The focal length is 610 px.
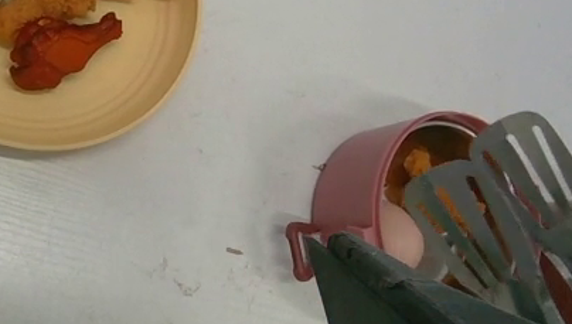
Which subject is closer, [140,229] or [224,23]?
[140,229]

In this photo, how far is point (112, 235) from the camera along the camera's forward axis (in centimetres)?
36.0

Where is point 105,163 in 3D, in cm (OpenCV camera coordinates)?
(-11.0, 0.1, 36.4)

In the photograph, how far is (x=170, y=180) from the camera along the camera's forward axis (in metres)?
0.387

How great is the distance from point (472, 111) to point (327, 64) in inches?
5.71

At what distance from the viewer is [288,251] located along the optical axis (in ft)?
1.404

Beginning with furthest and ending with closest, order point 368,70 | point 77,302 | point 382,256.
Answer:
point 368,70, point 77,302, point 382,256

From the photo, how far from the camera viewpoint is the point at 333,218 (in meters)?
0.419

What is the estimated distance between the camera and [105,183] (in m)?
0.362

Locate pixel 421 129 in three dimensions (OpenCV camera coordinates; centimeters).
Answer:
(8.9, -2.2, 44.4)

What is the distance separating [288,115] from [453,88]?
0.539ft

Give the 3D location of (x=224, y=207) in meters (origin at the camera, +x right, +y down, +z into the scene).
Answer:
(-0.041, 0.030, 0.405)

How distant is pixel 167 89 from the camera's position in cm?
36.4

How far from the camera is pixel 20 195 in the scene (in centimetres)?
33.3

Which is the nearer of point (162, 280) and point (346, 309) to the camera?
point (346, 309)

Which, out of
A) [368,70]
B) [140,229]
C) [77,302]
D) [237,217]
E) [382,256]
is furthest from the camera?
[368,70]

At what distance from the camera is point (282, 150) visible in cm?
43.7

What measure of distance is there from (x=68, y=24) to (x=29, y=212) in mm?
111

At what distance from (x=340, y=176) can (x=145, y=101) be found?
0.470ft

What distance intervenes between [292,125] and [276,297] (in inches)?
4.76

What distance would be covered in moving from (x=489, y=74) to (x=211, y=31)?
0.262 m

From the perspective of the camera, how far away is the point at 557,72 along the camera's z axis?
2.002 feet

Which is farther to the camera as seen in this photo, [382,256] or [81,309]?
[81,309]
